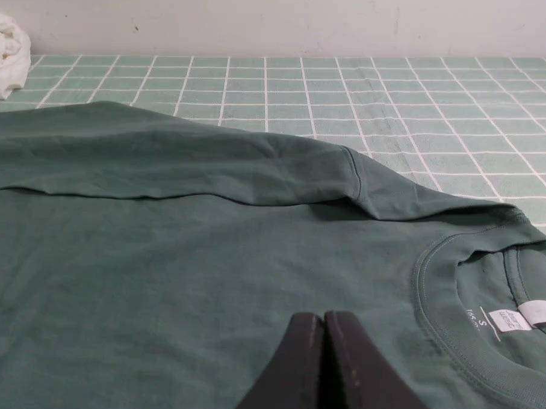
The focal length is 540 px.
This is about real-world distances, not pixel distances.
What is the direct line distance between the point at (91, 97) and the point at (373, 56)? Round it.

37 centimetres

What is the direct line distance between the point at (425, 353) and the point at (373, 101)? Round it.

37 centimetres

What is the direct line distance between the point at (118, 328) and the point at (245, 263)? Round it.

9 centimetres

